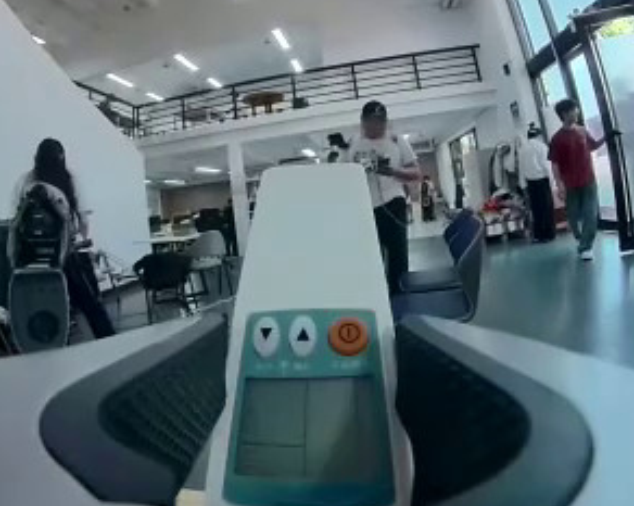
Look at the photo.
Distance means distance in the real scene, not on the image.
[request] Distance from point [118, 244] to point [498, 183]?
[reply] It's about 5.49 meters.
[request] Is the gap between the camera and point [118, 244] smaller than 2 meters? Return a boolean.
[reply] False
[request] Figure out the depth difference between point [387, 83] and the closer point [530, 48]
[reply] Point [387, 83] is farther by 1.58 meters.
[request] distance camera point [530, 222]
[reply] I'd say 4.14 meters.
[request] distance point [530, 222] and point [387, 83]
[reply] About 3.46 meters, straight-line.
